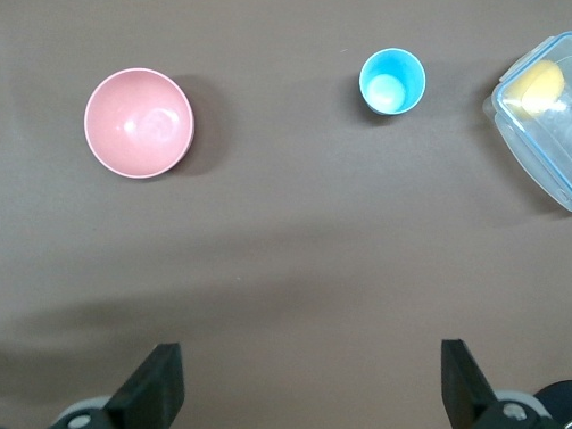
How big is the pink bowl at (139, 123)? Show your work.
Real size: about 13.6 cm
Edges: (139, 68), (139, 178)
Apparent size = 178 - 68 = 110 px
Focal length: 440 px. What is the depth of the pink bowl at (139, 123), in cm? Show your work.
Depth = focal length * real size / apparent size = 440 * 13.6 / 110 = 54.4 cm
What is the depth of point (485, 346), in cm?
59.8
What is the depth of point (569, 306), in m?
0.597
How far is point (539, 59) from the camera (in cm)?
52.7
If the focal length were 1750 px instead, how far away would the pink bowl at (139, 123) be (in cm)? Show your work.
Depth = focal length * real size / apparent size = 1750 * 13.6 / 110 = 216.4 cm
